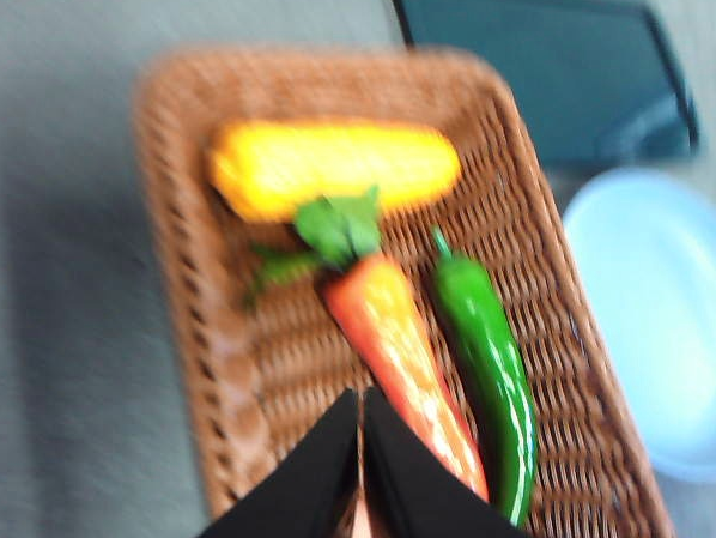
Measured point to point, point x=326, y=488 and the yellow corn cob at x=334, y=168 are 18.4 centimetres apart.
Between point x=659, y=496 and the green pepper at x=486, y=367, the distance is 9.9 centimetres.
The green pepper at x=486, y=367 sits 27.8 centimetres from the camera.
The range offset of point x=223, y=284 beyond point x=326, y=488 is 15.4 centimetres.
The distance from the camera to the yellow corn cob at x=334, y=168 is 24.9 centimetres.
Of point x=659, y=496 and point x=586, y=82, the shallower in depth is point x=659, y=496.
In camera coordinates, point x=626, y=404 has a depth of 26.8 centimetres.
